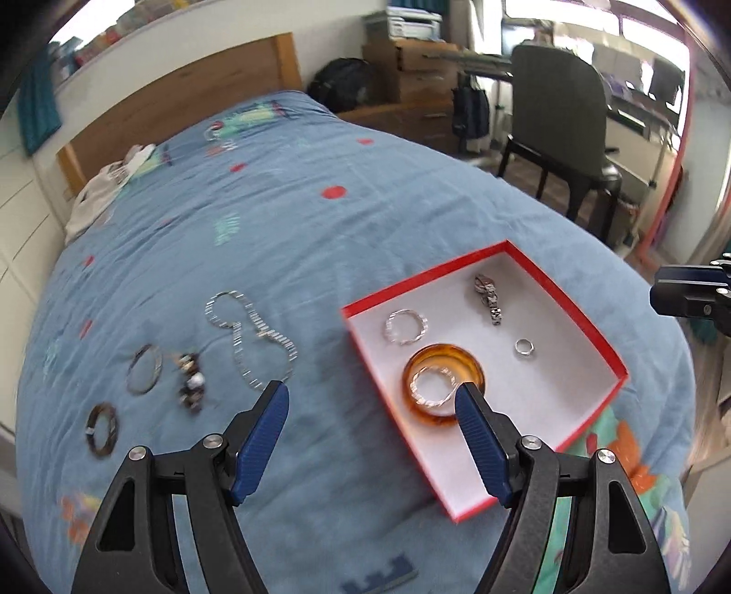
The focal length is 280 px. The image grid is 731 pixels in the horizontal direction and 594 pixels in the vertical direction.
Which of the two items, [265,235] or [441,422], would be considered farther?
[265,235]

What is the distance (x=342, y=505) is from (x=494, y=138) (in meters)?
2.064

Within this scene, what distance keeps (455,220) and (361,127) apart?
0.673 m

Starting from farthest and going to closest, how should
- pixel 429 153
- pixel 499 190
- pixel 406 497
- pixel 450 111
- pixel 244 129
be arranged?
pixel 450 111
pixel 244 129
pixel 429 153
pixel 499 190
pixel 406 497

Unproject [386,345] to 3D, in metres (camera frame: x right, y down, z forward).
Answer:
(0.015, 0.033, 0.272)

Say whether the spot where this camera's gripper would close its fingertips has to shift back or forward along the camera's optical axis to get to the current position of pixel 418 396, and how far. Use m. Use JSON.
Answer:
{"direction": "forward", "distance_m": 0.104}

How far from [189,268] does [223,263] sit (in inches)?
2.75

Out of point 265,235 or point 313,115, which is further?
point 313,115

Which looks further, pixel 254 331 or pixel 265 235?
pixel 265 235

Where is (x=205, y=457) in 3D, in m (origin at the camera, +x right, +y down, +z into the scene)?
(-0.047, 0.042, 0.062)

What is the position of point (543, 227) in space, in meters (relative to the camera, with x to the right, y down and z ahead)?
(0.265, -0.129, 0.360)

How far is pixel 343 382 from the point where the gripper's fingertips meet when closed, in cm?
12.0

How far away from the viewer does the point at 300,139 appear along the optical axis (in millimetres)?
726

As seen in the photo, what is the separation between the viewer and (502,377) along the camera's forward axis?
0.237 meters

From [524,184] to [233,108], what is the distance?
1684 millimetres

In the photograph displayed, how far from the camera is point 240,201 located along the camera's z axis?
19.62 inches

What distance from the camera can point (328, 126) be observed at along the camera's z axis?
0.828 metres

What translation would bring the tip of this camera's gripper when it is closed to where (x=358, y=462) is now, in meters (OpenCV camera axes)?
(-0.010, 0.086, 0.071)

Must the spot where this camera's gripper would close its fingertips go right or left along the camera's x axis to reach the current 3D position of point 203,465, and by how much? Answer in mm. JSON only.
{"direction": "left", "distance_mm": 46}

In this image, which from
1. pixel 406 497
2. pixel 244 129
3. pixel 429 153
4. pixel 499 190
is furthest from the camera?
pixel 244 129

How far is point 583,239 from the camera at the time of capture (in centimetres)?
34.6

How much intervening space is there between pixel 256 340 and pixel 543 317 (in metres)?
0.308

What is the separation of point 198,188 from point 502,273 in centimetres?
74.5

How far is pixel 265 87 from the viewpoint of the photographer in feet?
3.753

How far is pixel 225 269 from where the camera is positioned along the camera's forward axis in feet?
1.186

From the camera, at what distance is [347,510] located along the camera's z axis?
0.179 m

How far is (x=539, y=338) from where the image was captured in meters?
0.253
